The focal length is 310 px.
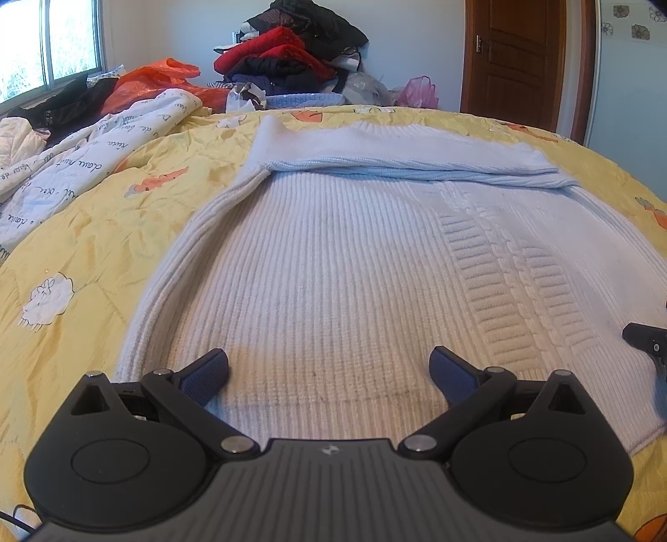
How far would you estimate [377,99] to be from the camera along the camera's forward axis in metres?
1.751

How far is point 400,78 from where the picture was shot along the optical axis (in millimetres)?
1971

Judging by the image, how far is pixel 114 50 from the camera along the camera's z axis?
4.942 ft

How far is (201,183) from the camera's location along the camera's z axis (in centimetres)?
31.5

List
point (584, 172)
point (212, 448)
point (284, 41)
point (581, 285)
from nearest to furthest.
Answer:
1. point (212, 448)
2. point (581, 285)
3. point (584, 172)
4. point (284, 41)

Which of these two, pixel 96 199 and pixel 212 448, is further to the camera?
pixel 96 199

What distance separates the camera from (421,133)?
482mm

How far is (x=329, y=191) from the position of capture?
27.2 centimetres

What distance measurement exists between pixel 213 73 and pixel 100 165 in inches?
86.58

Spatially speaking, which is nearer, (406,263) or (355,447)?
(355,447)

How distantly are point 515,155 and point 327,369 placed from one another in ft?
1.364

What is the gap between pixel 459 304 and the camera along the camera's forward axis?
0.172m

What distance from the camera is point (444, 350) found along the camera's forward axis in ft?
0.414

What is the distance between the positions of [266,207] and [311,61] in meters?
1.674

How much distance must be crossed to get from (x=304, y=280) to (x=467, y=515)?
162mm

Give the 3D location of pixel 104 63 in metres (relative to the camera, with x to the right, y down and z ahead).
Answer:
(-1.734, -1.640, 1.489)

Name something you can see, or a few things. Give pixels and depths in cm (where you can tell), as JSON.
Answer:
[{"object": "cable-knit panel", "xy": [508, 284]}, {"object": "yellow printed quilt", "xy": [84, 233], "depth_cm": 25.7}, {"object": "pale blue ribbed knit sweater", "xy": [342, 267], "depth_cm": 19.9}, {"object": "folded band", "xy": [399, 158]}, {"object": "white lettered blanket", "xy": [84, 141], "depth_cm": 42.7}]

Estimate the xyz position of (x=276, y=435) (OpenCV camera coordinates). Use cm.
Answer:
(-2.2, 6.6, 11.7)
